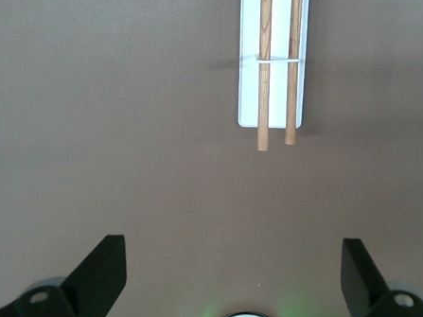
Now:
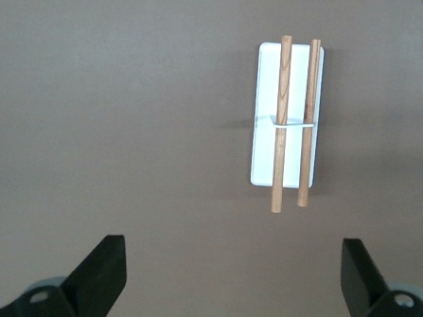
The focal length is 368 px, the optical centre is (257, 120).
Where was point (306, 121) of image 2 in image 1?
[291, 56]
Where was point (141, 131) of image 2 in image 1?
[123, 75]
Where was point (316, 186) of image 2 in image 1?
[304, 125]
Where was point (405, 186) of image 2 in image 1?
[395, 123]
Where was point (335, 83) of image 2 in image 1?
[322, 18]
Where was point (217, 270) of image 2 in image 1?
[209, 212]
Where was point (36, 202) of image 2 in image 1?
[23, 153]
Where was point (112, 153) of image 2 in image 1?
[94, 100]
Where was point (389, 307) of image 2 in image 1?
on the gripper
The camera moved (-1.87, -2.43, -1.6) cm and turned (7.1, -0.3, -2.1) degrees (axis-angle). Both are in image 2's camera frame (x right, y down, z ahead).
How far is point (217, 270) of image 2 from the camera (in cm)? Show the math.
Match in image 1: (209, 212)
Lens distortion: small
Corrected for the turn = (209, 212) rotated by (-7.1, 0.3, 2.1) degrees = (205, 260)
Disparity in x = 205 − 217 = -12 px
Pixels from centre = 205 − 257 = -52 px
Depth = (focal length × move right − pixels from centre × move ahead) ÷ disparity = (368 × (-1.87) − (-52) × (-1.6)) ÷ (-12) = (-688.16 − 83.2) ÷ (-12) = -771.36 ÷ (-12) = 64.3 cm
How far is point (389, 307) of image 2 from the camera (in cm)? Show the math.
Match in image 1: it moves with the camera, so can't triangulate
Estimated depth ≈ 10.4 cm
